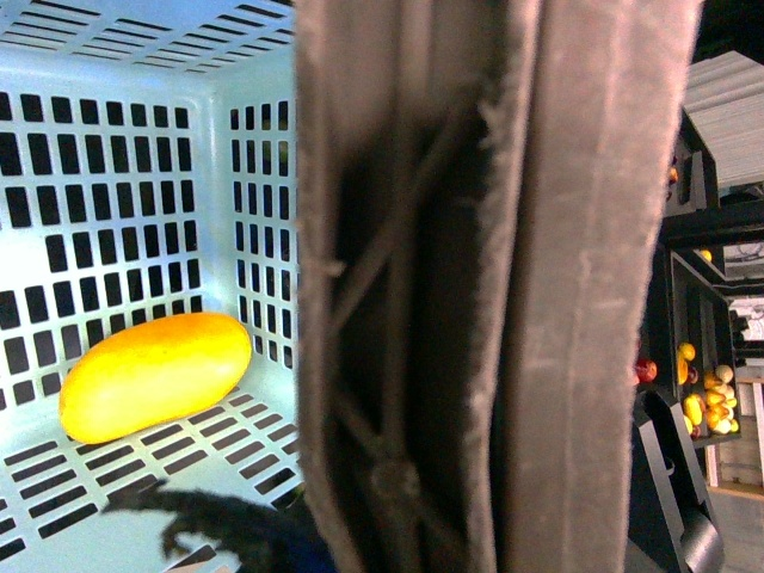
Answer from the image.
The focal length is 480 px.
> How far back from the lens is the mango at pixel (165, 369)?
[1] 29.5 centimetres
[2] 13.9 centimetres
[1]
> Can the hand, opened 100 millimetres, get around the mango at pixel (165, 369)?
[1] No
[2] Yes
[2]
